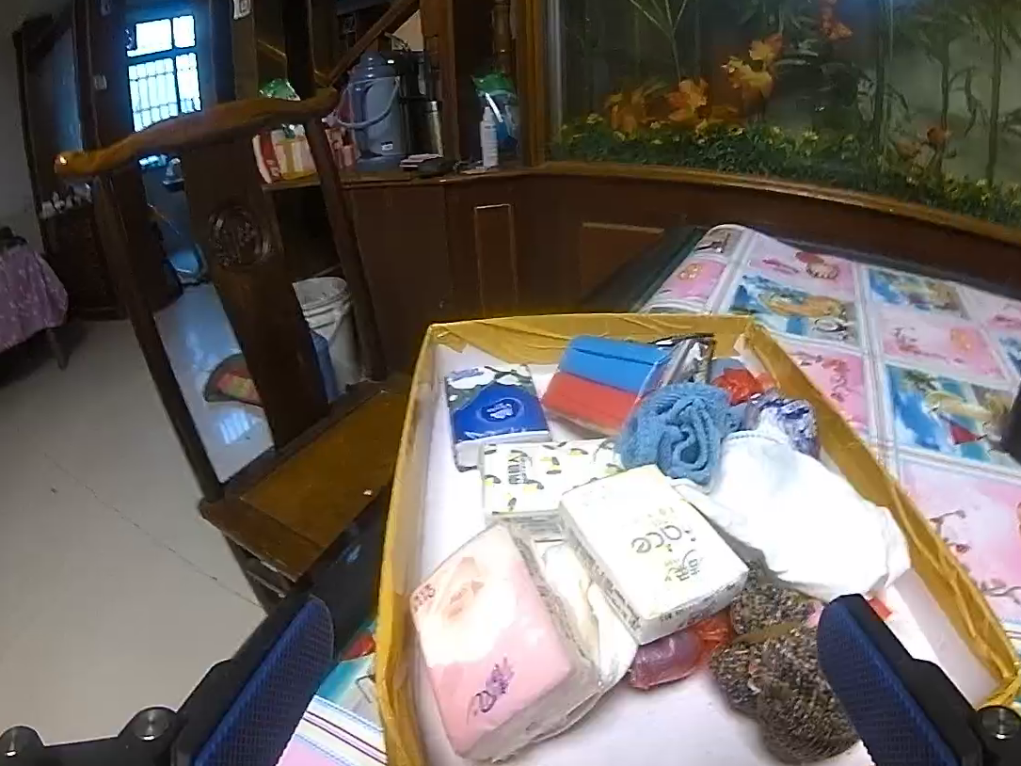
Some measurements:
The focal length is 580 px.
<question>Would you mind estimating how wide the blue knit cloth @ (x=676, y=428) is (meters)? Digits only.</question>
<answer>0.041</answer>
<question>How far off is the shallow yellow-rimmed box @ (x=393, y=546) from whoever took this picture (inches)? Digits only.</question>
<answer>8.6</answer>
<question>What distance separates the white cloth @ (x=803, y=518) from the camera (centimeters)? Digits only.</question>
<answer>22.4</answer>
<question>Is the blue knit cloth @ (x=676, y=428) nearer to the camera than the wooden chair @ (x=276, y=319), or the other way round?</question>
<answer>blue knit cloth</answer>
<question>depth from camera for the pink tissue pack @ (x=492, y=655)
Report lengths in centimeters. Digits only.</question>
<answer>18.0</answer>
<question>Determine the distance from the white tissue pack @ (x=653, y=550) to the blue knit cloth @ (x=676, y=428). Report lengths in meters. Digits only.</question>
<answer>0.060</answer>
